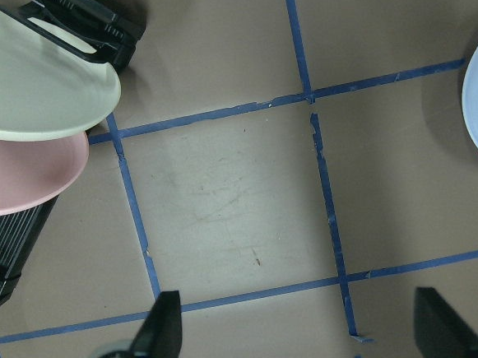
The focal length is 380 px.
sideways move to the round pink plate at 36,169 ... 0.242 meters left
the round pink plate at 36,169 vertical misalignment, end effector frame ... 0.026 meters up
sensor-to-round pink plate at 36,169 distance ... 0.383 meters
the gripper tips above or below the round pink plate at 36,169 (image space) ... below
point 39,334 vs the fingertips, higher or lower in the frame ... lower
